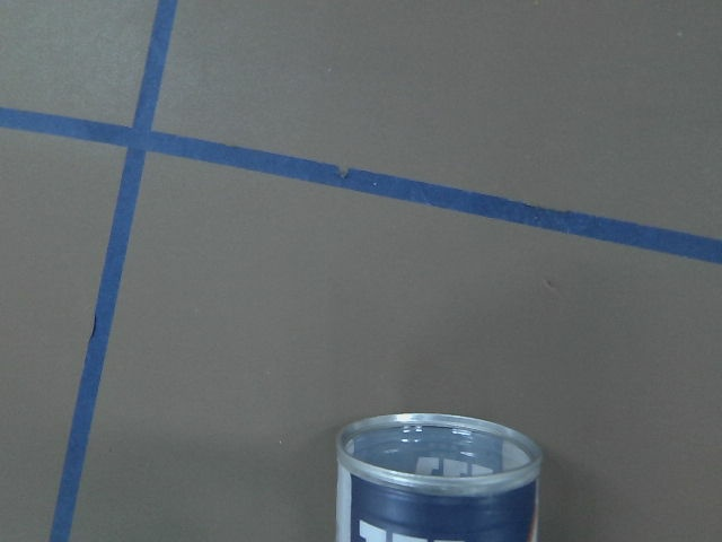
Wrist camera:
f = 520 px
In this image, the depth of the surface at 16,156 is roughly 10.5 inches.
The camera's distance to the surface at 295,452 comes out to 9.7 inches.
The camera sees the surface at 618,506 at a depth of 9.0 inches.
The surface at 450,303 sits 9.4 inches from the camera.
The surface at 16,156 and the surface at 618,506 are 13.1 inches apart.
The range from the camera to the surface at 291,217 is 9.8 inches.
